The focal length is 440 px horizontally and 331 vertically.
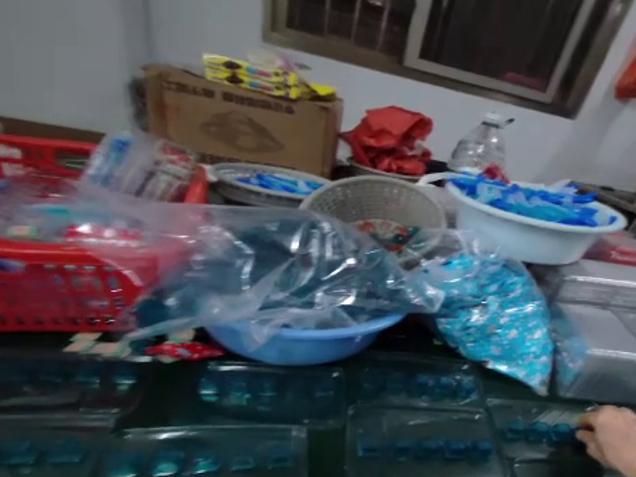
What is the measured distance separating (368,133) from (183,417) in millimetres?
1112

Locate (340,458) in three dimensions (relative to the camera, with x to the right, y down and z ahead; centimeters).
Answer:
(1.3, 25.6, 35.5)

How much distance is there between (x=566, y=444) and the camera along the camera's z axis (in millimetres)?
374

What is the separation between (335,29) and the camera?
1987 millimetres

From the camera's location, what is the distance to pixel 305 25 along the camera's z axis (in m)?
1.964

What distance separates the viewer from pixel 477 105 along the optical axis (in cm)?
201.6

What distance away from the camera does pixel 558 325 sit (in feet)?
1.709

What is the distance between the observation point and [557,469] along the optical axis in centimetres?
34.4

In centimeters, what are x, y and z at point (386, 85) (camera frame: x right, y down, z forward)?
(28.7, -76.3, 191.4)

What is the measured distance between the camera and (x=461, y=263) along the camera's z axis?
57.8 centimetres

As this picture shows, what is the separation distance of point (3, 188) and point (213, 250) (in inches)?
18.02

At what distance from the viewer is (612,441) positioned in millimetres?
306

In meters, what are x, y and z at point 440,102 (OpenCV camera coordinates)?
(0.511, -0.720, 1.945)

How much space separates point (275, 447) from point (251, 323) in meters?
0.148

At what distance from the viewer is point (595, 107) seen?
6.611 feet
